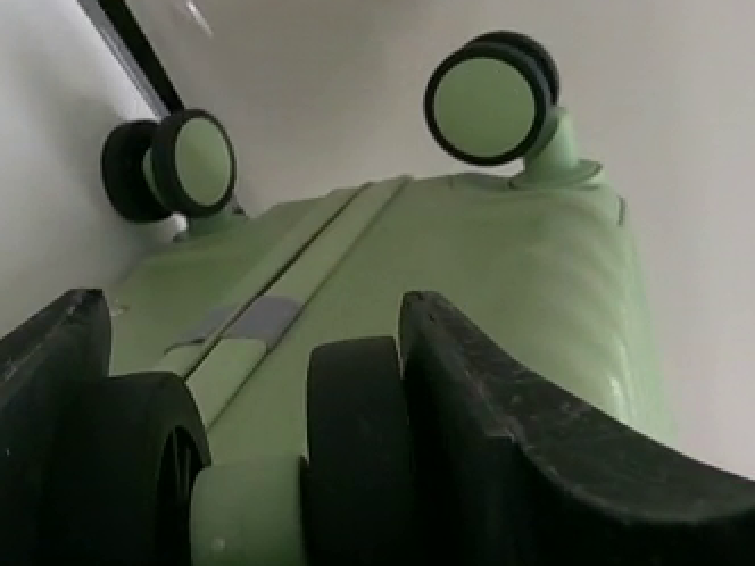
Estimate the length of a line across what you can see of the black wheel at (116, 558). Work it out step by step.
True size ≈ 1.6 cm
Edge pixels: (46, 559), (189, 557)
Size in the image = √((189 - 46)² + (559 - 557)²) = 143 px
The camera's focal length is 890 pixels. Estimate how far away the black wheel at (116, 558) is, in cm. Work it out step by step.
Distance from the camera = focal length × true size / size in the image = 890 × 1.6 / 143 = 10.0 cm
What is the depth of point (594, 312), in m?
0.298
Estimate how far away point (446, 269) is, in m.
0.324
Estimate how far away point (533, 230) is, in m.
0.338
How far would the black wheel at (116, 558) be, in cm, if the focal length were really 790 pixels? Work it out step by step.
Distance from the camera = focal length × true size / size in the image = 790 × 1.6 / 143 = 8.8 cm
